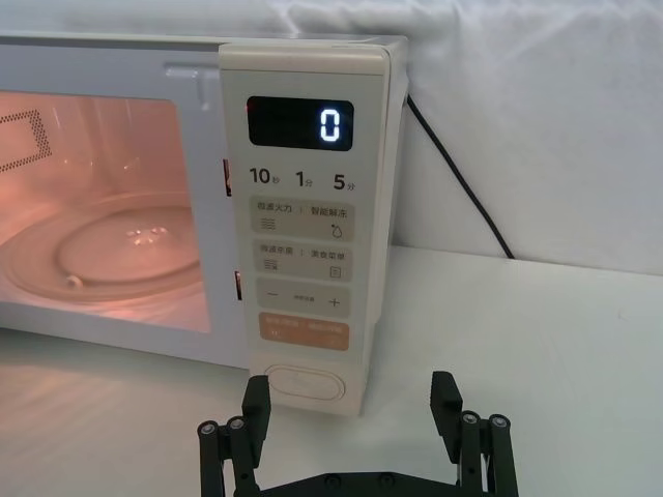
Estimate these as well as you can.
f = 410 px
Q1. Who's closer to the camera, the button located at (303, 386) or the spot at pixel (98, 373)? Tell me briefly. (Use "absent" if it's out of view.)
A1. The button located at (303, 386), it seems.

